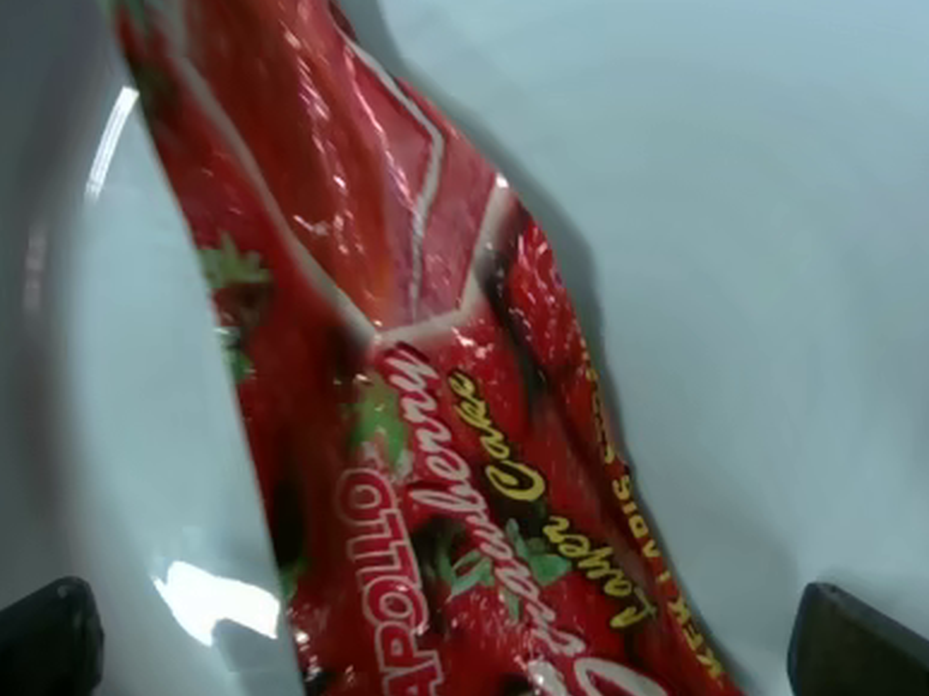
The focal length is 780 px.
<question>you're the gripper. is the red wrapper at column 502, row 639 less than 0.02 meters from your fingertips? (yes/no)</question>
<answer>yes</answer>
